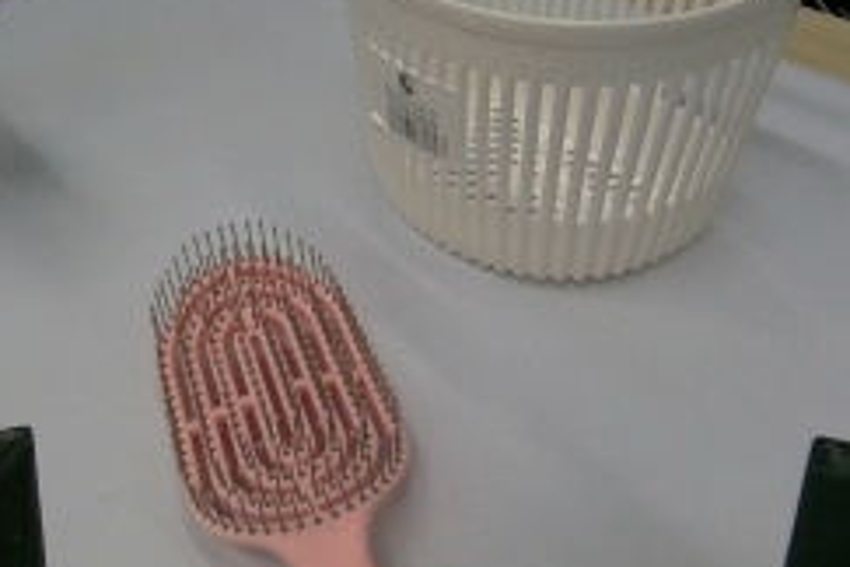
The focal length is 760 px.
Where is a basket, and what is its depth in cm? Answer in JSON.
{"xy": [564, 89], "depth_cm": 21.9}
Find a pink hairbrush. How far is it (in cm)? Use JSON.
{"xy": [281, 404], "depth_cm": 24.8}
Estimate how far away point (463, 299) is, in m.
0.286
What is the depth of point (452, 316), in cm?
28.1
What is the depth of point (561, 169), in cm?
24.5
